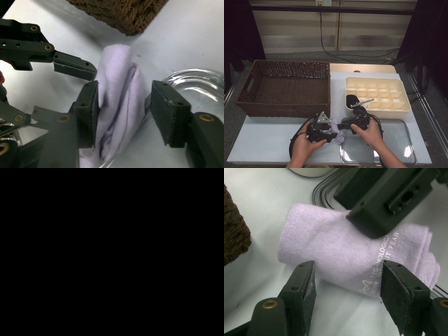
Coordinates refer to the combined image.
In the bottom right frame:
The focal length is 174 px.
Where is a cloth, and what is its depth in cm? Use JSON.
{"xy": [335, 243], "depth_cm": 10.2}
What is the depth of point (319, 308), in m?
0.115
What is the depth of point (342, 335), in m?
0.110
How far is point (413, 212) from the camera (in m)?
0.163
